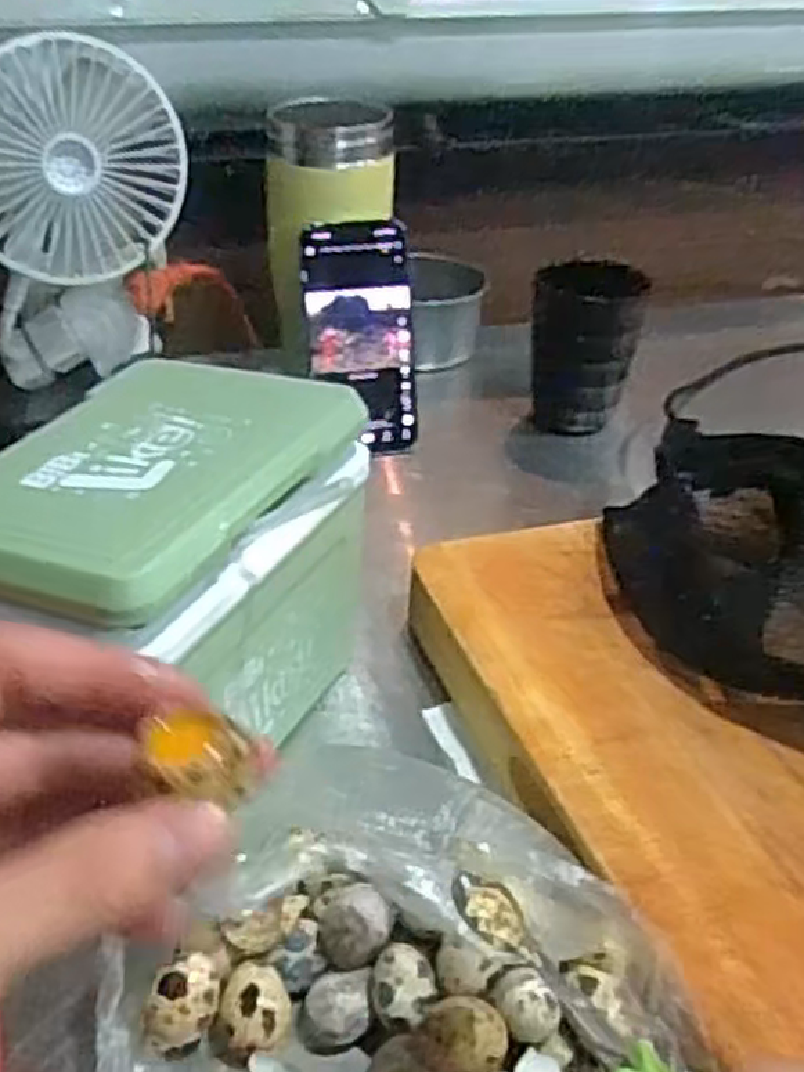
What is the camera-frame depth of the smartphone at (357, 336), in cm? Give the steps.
Edges: (357, 222), (372, 453)
True span across the view ≈ 15.6 cm
Apparent span = √((372 − 357)² + (453 − 222)²) = 231 px
Focal length ≈ 1060 px
Distance from the camera = focal length × true span / apparent span = 1060 × 15.6 / 231 = 71.6 cm
